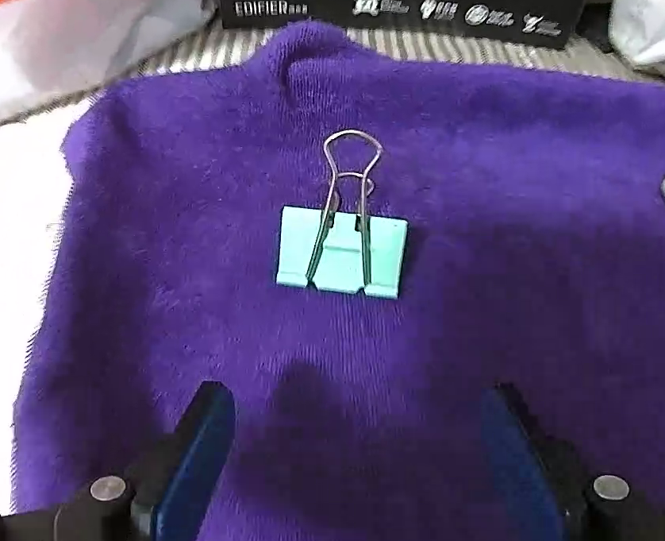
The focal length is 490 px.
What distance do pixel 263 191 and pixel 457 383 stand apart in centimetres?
10.2

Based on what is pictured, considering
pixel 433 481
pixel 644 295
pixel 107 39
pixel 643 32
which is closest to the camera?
pixel 433 481

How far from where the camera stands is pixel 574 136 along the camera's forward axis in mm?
201

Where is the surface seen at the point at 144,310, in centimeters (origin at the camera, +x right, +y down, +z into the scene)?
(-6.4, 1.4, 15.8)

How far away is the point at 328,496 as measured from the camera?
136mm

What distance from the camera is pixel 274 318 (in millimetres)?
164

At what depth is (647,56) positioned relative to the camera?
0.234 meters

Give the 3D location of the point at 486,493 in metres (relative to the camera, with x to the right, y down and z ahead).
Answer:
(0.048, 0.071, 0.137)

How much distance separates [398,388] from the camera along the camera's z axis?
0.154 meters

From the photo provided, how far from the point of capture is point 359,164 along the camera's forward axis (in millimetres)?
196

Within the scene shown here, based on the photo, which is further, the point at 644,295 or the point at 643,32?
the point at 643,32

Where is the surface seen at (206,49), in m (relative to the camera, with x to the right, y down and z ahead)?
(-0.071, -0.122, 0.244)

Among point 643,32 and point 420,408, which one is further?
point 643,32

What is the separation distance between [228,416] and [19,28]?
18.2 centimetres

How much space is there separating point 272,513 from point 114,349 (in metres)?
0.071

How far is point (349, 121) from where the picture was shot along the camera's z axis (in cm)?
19.3

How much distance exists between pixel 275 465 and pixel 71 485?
6.2 cm

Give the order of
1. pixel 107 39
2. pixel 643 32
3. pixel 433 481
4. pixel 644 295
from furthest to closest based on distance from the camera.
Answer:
pixel 643 32, pixel 107 39, pixel 644 295, pixel 433 481

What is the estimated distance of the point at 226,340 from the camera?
0.524ft

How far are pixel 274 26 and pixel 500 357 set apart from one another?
212mm

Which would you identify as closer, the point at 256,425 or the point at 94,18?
the point at 256,425

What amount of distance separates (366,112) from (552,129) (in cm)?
8.7

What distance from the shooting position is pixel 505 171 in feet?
0.650
